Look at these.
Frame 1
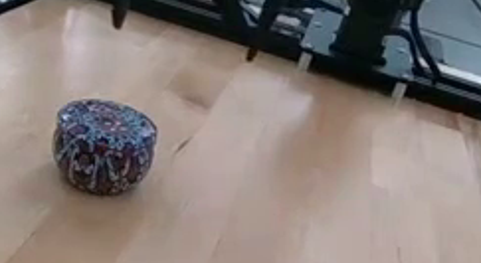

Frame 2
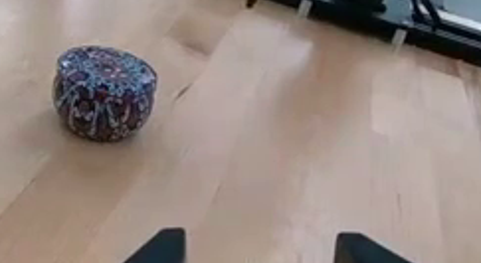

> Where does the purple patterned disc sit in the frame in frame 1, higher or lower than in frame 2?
lower
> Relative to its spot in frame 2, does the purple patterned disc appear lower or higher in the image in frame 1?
lower
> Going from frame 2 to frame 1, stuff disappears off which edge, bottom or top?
bottom
